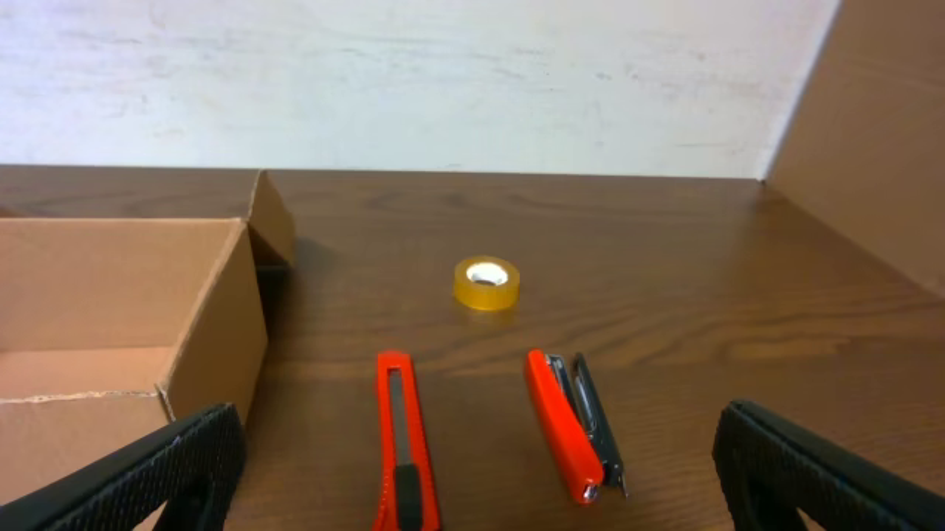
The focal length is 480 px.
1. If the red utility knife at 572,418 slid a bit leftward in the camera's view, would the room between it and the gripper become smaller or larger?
smaller
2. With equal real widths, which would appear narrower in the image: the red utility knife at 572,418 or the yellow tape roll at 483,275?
the yellow tape roll
